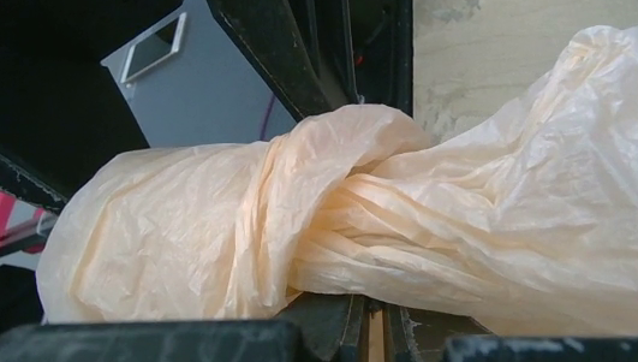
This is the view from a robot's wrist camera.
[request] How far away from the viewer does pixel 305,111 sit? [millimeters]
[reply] 128 mm
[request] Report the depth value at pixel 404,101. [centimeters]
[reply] 43.2 cm
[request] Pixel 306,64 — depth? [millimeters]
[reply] 121 mm
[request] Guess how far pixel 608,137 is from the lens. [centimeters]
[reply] 9.9 cm
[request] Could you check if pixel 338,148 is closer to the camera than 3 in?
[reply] no
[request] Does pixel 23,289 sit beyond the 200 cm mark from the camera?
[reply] no
